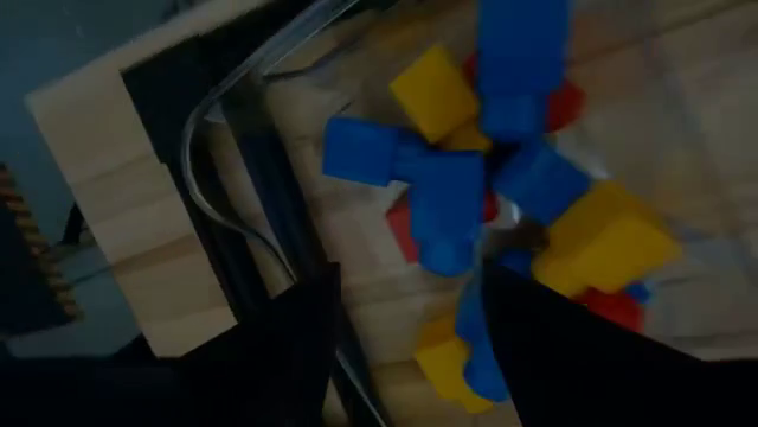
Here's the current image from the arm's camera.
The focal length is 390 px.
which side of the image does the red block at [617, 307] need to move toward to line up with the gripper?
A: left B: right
A: left
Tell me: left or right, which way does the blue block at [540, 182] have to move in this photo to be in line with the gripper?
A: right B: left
B: left
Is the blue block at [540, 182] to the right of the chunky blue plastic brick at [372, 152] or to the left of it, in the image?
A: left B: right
B: right
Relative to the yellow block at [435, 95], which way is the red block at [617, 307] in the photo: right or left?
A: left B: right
B: right
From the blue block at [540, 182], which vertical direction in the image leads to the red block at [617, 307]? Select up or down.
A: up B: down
B: down
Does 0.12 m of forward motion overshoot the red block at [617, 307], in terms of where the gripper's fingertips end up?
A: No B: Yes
B: Yes
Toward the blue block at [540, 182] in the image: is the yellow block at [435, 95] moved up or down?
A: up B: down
B: down
